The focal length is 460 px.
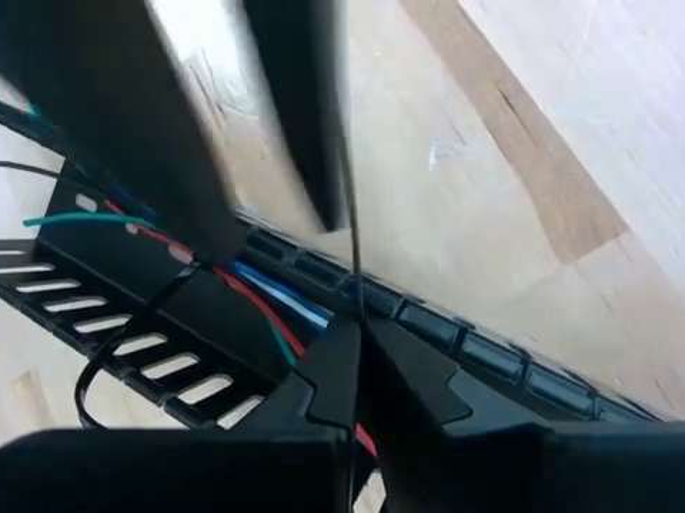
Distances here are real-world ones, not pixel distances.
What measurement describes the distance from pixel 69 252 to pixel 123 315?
4.1cm

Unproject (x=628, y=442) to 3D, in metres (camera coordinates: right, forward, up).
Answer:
(0.021, 0.035, -0.014)

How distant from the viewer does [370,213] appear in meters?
0.145

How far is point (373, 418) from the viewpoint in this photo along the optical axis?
9.0 cm

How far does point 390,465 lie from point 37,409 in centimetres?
16.9

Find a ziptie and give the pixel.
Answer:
(354, 214)

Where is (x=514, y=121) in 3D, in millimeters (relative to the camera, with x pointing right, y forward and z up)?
(49, 133, 38)

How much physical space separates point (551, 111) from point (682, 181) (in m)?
0.037

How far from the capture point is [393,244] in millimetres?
143

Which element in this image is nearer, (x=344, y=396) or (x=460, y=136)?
(x=344, y=396)

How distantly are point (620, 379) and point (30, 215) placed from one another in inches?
8.58

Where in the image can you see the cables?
[263, 305]

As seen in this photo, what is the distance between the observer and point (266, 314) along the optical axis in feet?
0.471

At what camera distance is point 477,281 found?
13.6cm

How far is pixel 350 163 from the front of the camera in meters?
0.145

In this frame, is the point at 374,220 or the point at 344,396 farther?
the point at 374,220

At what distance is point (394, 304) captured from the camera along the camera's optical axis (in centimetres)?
12.1

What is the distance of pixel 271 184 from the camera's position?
0.511 feet

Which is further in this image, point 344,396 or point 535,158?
point 535,158
